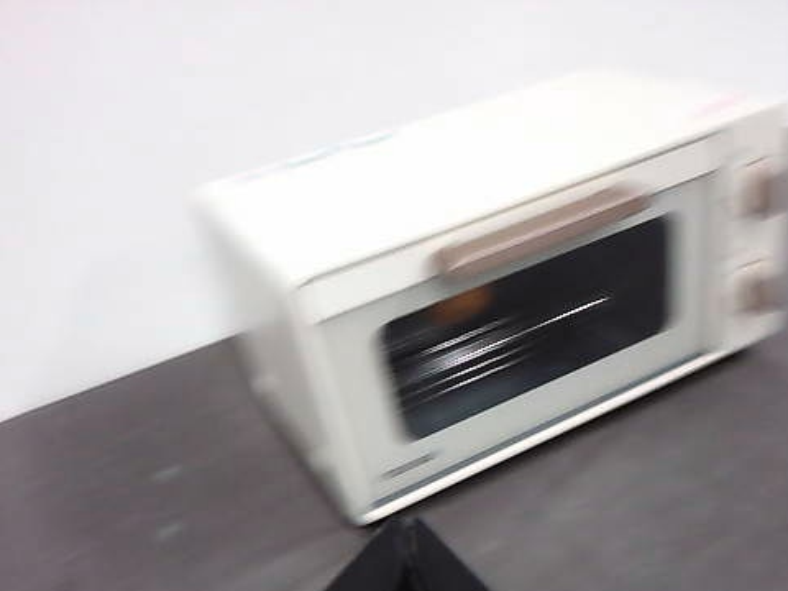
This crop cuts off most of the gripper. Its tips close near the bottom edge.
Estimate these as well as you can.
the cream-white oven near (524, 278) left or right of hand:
Right
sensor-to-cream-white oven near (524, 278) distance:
44.9 centimeters
